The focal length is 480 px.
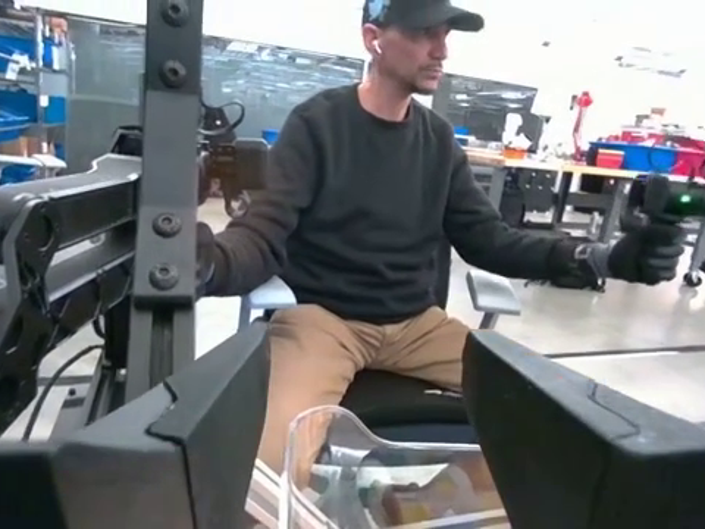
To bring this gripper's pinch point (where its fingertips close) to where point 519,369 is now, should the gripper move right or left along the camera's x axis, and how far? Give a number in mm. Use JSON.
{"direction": "right", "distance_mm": 23}

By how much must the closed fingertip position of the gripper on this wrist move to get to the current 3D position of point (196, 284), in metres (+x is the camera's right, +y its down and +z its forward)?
(-0.055, -0.011, 0.042)

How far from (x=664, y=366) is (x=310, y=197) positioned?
2714 millimetres

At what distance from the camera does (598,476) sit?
0.204 ft

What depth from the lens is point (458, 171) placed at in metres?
1.042

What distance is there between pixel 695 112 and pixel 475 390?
620.7 centimetres

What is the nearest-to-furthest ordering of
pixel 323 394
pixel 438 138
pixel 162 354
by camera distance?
pixel 162 354
pixel 323 394
pixel 438 138

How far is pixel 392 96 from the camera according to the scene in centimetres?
94.7

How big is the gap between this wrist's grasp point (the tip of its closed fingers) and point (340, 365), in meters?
0.880

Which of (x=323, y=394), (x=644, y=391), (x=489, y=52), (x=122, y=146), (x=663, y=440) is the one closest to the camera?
(x=663, y=440)

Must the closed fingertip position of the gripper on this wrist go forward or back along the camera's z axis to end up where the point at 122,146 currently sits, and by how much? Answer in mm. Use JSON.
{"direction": "forward", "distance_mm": 339}

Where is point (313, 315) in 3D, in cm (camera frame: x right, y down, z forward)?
(-8.4, 10.7, 101.2)

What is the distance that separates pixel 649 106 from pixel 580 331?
124.00 inches

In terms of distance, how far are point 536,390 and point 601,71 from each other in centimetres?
580.6

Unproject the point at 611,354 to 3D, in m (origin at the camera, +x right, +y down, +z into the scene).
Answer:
(1.520, 0.531, 2.880)

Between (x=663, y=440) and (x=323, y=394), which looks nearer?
(x=663, y=440)

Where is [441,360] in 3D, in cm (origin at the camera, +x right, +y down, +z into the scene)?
(19.5, 21.3, 106.9)

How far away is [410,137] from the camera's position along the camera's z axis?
97.6cm

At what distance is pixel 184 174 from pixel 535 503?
141 mm

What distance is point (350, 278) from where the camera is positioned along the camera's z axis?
1.002m

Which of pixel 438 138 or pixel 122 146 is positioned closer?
pixel 122 146

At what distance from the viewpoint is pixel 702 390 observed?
256.4 cm

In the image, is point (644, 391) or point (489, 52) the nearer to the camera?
point (644, 391)

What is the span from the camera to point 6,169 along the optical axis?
277.6 centimetres

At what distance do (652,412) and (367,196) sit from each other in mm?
910

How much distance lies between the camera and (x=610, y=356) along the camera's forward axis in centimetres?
285.2

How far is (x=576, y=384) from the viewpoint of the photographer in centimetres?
7.6
